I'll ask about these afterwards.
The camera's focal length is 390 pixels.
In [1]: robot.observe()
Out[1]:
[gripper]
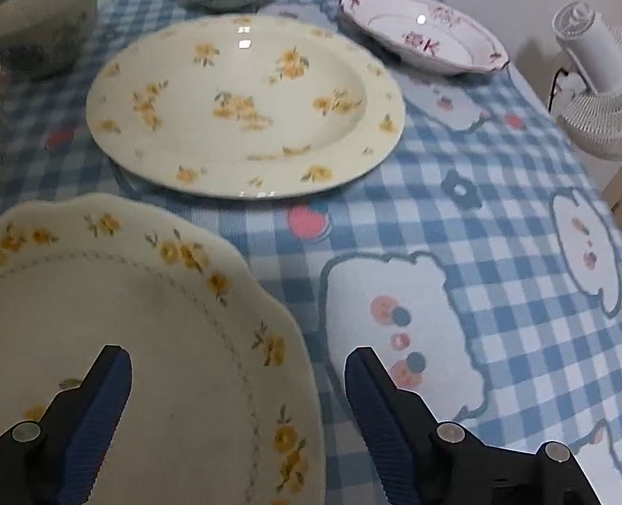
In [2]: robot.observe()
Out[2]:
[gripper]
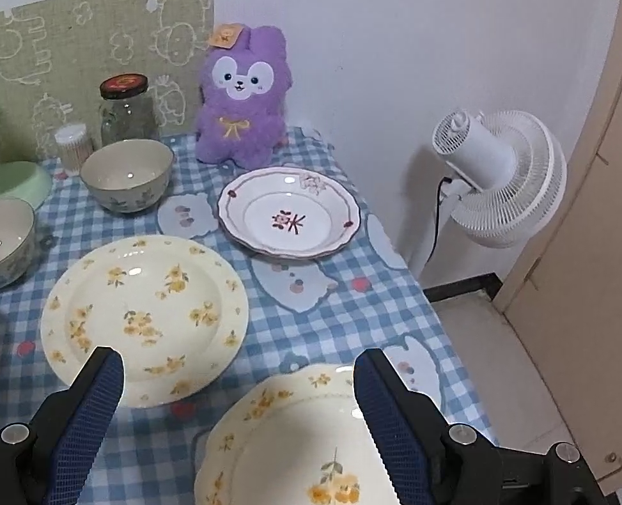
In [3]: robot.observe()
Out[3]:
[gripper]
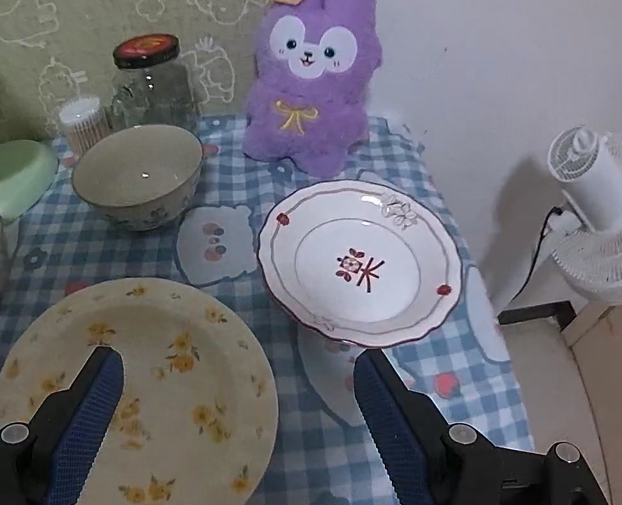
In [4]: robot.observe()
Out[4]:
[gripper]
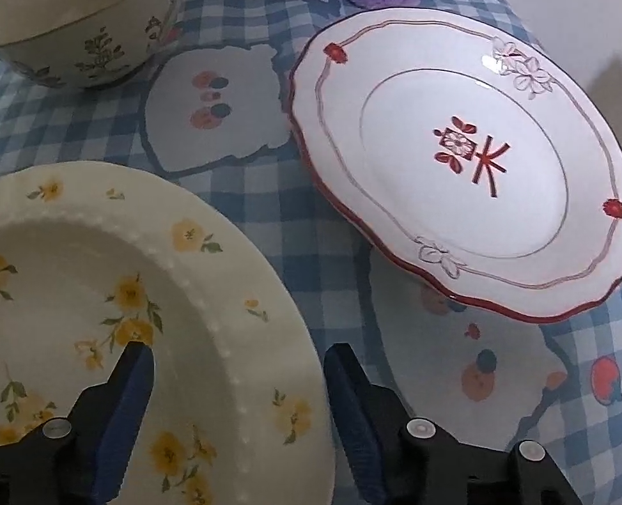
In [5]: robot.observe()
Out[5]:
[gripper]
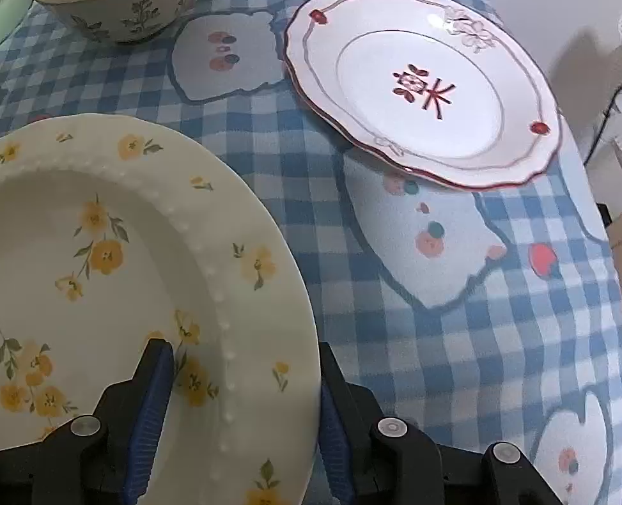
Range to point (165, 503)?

9.7 centimetres

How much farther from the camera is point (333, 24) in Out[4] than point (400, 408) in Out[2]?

8.6 centimetres

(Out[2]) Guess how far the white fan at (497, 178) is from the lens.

68.8 centimetres

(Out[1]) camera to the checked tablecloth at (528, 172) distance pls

27.5 centimetres

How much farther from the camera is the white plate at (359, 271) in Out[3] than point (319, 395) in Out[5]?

25.1 centimetres

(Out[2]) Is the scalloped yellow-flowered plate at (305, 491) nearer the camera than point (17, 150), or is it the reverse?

The scalloped yellow-flowered plate at (305, 491)

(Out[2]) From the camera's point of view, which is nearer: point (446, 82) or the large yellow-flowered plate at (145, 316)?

The large yellow-flowered plate at (145, 316)

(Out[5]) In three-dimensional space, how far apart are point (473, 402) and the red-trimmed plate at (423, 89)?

18.5 centimetres

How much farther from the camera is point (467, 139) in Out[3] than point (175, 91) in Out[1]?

33.5 centimetres

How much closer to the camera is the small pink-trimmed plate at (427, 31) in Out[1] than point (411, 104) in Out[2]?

39.0 centimetres

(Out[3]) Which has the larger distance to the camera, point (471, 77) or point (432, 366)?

Point (471, 77)

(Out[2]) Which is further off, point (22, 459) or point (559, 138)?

Point (559, 138)

